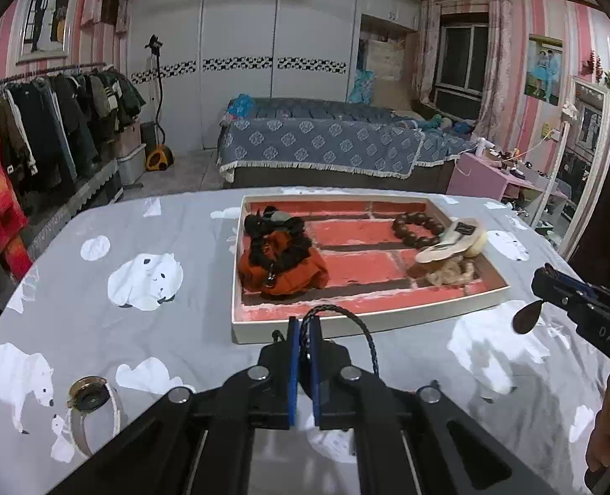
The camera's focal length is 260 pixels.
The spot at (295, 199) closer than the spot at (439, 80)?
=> Yes
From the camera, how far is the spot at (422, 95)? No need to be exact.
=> 272 centimeters
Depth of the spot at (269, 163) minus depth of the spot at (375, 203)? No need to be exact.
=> 100 centimeters
